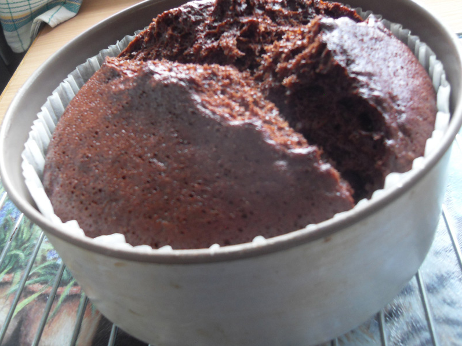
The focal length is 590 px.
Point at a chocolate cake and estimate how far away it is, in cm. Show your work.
Location: (239, 121)
Opposite edges: (43, 174), (425, 74)
Apparent size = sqrt((425 - 43)^2 + (174 - 74)^2) = 395 px
Real size: about 18.0 cm
Distance from the camera = focal length * real size / apparent size = 590 * 18.0 / 395 = 26.9 cm
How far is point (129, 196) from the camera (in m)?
0.259
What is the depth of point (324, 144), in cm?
27.3
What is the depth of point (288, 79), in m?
0.280
